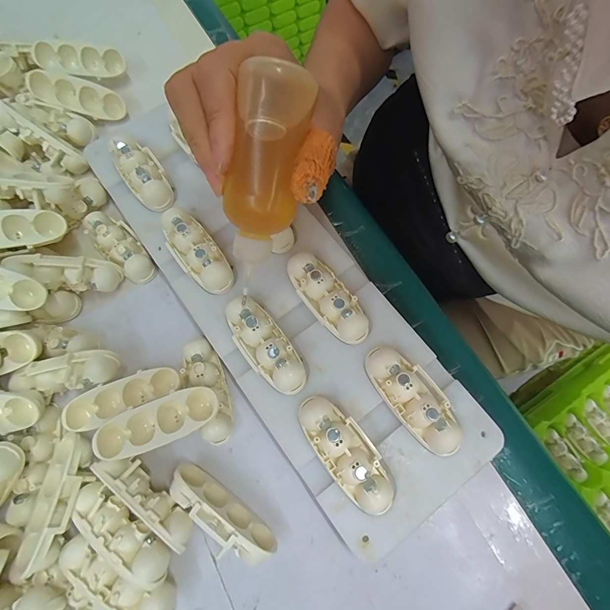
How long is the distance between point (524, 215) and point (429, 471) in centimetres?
17.5

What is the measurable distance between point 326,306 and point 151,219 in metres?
0.130

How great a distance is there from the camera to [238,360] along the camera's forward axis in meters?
0.206

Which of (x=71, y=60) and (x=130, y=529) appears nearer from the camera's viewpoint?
(x=130, y=529)

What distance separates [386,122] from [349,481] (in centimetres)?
34.4

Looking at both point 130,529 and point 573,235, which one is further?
point 573,235

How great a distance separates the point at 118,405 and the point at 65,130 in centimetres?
20.7

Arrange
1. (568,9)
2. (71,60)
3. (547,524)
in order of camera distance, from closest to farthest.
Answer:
(568,9) → (547,524) → (71,60)

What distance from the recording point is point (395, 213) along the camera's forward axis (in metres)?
0.323

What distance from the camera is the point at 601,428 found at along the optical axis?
41.1cm

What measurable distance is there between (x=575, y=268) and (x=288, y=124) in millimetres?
200

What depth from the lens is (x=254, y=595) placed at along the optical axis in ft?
0.607

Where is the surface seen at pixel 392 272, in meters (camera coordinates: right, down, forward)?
(0.060, -0.022, 0.245)

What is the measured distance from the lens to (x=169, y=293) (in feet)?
0.786

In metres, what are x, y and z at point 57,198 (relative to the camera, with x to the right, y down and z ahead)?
(-0.152, -0.066, 0.221)

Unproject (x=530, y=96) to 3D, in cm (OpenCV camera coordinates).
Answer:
(13.2, -12.2, 21.0)

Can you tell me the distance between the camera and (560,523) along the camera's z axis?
0.630 feet

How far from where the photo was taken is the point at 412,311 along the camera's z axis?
0.233m

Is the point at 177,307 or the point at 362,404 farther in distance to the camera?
the point at 177,307

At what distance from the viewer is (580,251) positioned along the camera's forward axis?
8.81 inches

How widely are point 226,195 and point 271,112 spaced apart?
0.042 meters

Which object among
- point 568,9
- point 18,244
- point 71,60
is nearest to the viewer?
point 568,9

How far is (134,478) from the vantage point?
0.187m
